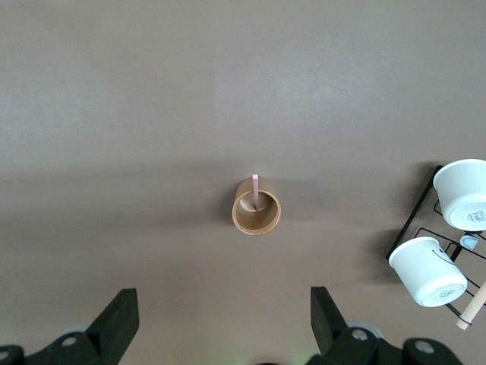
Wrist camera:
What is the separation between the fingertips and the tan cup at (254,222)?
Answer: About 408 mm straight-line.
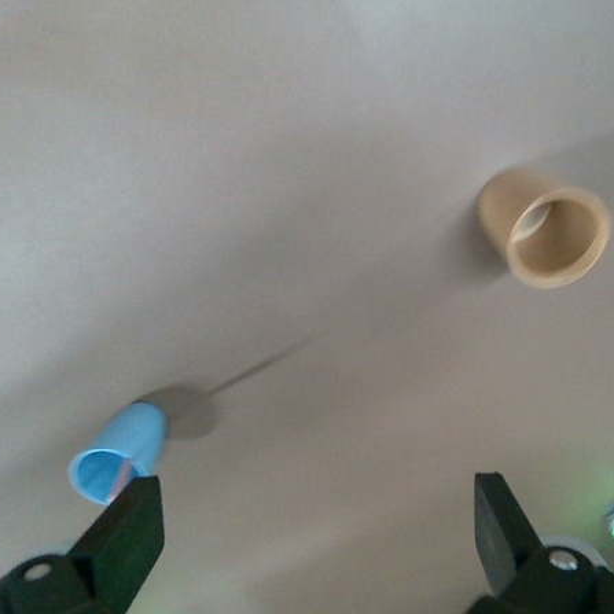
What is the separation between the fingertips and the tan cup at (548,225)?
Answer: About 430 mm straight-line.
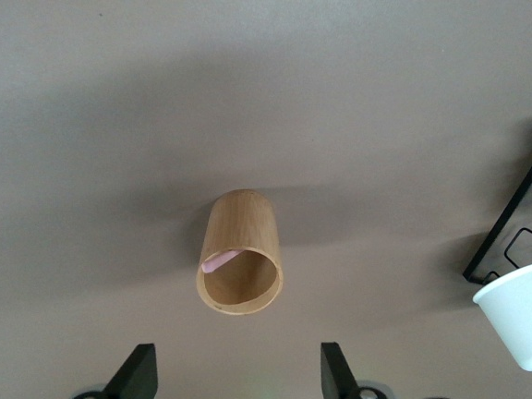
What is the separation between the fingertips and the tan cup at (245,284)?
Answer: About 236 mm straight-line.
